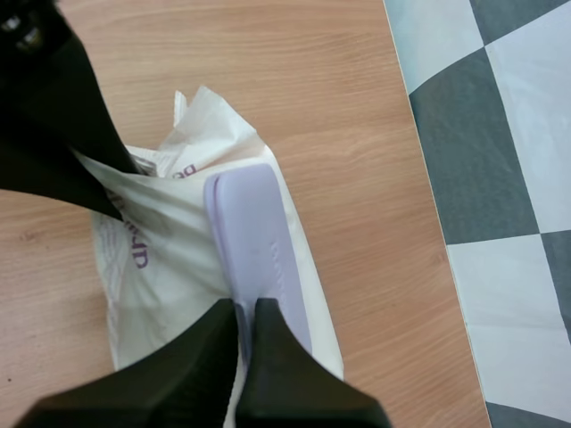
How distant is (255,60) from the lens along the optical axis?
0.282 meters

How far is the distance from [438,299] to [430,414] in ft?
0.343

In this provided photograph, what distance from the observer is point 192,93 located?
26.1cm

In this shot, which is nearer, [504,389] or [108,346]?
[108,346]

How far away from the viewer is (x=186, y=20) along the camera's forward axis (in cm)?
26.4

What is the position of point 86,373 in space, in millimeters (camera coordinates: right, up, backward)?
(-108, -84, -185)

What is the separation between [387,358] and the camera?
0.302 meters

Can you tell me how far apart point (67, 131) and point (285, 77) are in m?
0.222

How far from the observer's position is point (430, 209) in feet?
1.093

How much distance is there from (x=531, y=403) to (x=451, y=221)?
0.172 meters

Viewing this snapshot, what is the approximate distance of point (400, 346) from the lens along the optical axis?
307 millimetres

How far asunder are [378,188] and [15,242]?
26.5 cm

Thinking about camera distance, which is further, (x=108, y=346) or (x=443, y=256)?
(x=443, y=256)

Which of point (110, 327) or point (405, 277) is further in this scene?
point (405, 277)

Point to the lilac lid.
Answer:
(254, 224)

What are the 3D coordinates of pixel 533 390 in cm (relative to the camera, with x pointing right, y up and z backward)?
(21.4, -15.0, -29.7)

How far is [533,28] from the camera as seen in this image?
24.8cm

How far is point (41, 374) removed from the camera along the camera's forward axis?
0.583 ft
